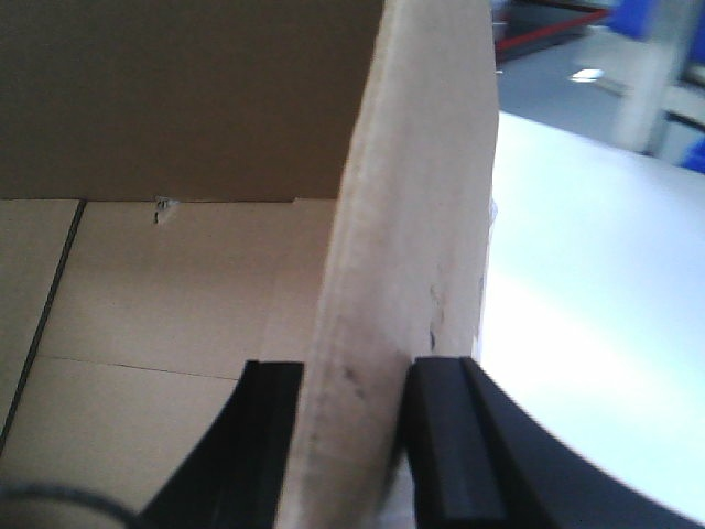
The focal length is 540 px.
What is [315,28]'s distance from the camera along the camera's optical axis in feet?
0.72

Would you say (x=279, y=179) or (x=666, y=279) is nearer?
(x=279, y=179)

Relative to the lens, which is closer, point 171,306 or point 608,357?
point 171,306

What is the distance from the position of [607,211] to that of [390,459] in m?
0.66

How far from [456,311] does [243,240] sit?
0.769 feet

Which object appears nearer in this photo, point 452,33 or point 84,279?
point 452,33

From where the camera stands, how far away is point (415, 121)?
0.10 meters

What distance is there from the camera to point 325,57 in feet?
0.78

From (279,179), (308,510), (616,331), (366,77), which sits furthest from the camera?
(616,331)

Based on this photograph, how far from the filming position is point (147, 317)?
0.37 metres

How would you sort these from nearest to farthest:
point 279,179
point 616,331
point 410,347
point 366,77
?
point 410,347 < point 366,77 < point 279,179 < point 616,331

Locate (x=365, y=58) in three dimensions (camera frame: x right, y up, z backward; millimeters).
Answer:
(6, 80, -235)

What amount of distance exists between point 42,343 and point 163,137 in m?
0.18

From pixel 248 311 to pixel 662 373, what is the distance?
0.40m

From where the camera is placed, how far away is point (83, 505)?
0.34 metres

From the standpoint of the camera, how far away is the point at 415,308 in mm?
110

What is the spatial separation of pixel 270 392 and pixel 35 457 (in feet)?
1.12

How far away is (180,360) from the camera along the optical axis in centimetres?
35.4

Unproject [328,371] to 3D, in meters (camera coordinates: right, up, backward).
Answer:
(-0.003, -0.017, -0.075)

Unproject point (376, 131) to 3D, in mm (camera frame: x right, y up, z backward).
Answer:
(4, 19, -89)

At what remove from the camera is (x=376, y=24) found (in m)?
0.22

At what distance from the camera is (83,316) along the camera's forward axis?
38.7 centimetres

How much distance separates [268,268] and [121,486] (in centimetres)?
15.7
